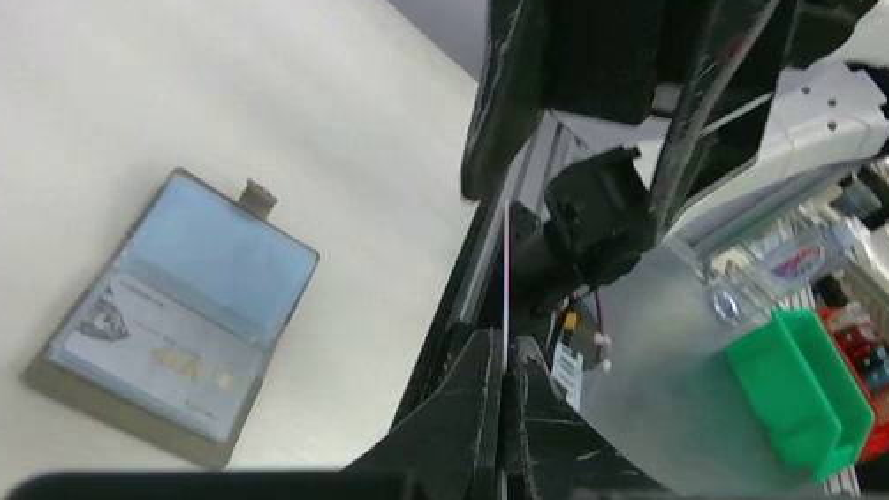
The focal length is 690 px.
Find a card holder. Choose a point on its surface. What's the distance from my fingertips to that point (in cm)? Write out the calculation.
Where the fingertips would meet: pixel (501, 353), depth: about 14.9 cm
Card holder: pixel (179, 313), depth: about 37.6 cm
Forward = object depth - fingertip depth = 37.6 - 14.9 = 22.7 cm
Right of the fingertips: about -17.4 cm
Down from the fingertips: about 0.8 cm
Straight-line distance = sqrt(forward^2 + right^2 + down^2) = sqrt(22.7^2 + (-17.4)^2 + 0.8^2) = 28.6 cm
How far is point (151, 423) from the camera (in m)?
0.340
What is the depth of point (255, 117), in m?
0.510
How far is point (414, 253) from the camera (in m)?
0.550
